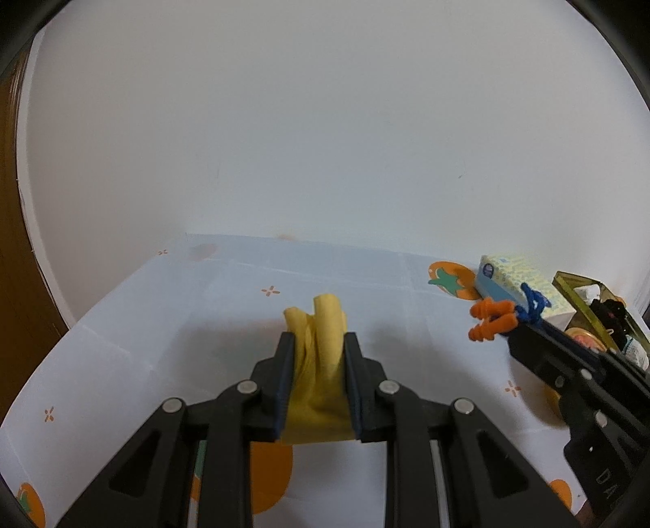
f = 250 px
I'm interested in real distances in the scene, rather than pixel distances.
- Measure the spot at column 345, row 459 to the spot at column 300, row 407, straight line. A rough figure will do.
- Roughly 7 cm.
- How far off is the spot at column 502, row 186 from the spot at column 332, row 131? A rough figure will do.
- I get 27 cm.
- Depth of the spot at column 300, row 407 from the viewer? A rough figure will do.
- Depth: 10 cm.
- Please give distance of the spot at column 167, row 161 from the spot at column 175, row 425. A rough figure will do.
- About 42 cm, straight-line.
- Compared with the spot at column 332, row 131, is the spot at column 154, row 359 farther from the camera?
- No
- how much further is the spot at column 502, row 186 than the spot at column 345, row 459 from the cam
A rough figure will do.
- It's 16 cm deeper.
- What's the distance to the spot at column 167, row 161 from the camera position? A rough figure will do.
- About 33 cm from the camera.
